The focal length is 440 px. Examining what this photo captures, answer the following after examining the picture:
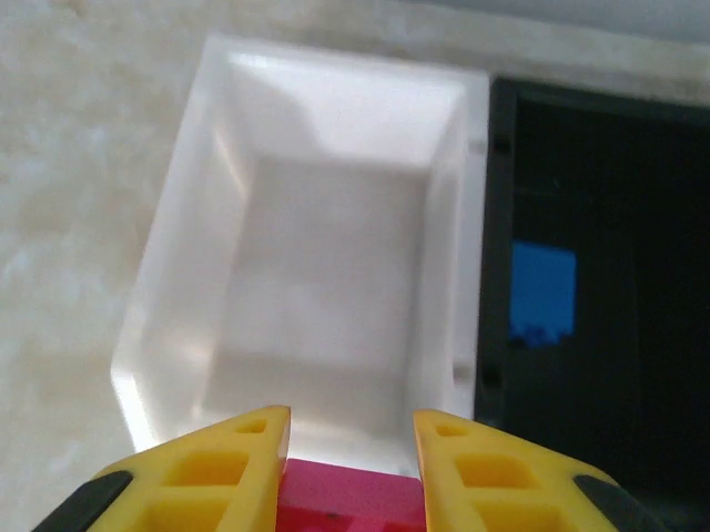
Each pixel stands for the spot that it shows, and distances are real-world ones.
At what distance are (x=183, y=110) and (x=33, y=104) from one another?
9.0cm

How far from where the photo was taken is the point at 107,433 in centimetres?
21.2

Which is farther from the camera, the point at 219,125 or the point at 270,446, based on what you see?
the point at 219,125

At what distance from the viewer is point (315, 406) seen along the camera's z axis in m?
0.218

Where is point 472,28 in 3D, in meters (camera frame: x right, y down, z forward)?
(0.082, -0.160, 0.286)

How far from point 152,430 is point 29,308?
12.0cm

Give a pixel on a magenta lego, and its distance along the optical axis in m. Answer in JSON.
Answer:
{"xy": [353, 497], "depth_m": 0.084}

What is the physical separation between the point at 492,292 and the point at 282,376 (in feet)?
0.381

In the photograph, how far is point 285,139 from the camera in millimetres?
231

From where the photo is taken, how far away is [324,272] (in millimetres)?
237

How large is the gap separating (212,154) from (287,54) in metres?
0.052

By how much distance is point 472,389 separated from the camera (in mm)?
147

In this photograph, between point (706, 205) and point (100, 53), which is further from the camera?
point (100, 53)

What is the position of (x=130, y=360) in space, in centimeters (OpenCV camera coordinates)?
(-7.4, 3.1, 14.7)

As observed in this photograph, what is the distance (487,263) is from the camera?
0.522 ft

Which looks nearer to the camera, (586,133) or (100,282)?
(586,133)

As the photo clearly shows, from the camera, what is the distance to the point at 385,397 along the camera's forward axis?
0.724ft

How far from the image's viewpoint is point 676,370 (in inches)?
7.86
